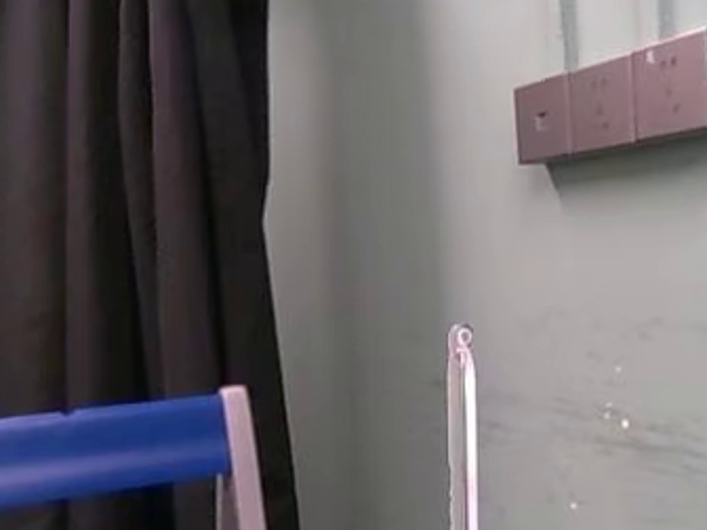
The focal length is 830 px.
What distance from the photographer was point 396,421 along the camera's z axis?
1.27 metres

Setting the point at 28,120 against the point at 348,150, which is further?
the point at 348,150

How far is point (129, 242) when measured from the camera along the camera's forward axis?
1201 mm

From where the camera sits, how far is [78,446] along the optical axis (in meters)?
0.67

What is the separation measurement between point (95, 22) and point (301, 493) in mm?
909

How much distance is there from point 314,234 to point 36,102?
1.583 ft

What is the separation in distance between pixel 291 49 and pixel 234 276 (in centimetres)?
58.9

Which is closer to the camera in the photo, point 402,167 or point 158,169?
point 158,169

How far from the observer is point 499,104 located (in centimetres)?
102.1

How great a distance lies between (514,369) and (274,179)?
0.75m

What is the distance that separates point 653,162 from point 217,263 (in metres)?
0.55

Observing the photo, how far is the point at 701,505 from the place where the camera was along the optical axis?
30.45 inches

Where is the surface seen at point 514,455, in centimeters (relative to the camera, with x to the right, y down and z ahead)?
(20.4, 24.2, 102.4)

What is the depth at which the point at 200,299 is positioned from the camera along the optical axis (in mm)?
1061

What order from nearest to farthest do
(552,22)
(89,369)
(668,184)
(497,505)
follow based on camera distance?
1. (668,184)
2. (552,22)
3. (497,505)
4. (89,369)

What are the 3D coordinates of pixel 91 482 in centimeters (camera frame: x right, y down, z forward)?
(-21.1, 17.7, 67.2)

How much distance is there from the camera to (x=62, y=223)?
1.24 m

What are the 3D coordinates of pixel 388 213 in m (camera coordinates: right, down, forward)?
(0.054, -0.076, 1.256)

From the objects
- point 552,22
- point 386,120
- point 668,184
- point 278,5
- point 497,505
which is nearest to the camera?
point 668,184

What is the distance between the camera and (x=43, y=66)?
126.2 cm

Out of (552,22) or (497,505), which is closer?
(552,22)

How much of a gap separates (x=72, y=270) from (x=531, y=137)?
0.66 metres

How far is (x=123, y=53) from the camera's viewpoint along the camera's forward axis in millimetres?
1134
